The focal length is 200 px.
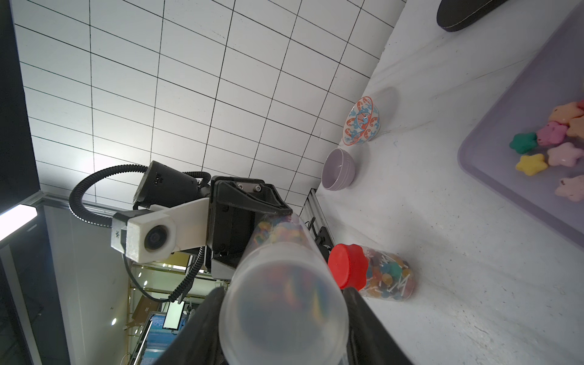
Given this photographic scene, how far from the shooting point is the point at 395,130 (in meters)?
0.469

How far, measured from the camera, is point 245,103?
0.662 m

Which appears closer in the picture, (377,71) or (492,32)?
(492,32)

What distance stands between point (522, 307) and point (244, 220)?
0.314 m

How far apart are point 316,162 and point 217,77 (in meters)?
0.427

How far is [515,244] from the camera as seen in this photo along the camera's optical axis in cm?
23.7

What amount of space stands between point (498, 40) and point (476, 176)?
20.5cm

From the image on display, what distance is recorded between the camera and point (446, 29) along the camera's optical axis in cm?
38.2

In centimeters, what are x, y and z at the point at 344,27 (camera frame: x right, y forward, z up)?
(18.1, 60.3, 42.7)

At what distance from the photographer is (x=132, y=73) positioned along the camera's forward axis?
59.1cm

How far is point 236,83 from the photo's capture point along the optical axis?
63.3 centimetres

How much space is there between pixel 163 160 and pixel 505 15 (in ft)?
2.857

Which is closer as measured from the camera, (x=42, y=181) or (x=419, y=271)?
(x=419, y=271)

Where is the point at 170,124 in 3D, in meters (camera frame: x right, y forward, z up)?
(-0.366, 0.662, 0.175)

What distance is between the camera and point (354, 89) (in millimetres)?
684

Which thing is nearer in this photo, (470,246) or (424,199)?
(470,246)

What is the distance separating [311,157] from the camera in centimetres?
77.2

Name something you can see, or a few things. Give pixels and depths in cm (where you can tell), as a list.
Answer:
- red lid (348,266): 30.6 cm
- tray (493,177): 27.1 cm
- lilac bowl (338,171)
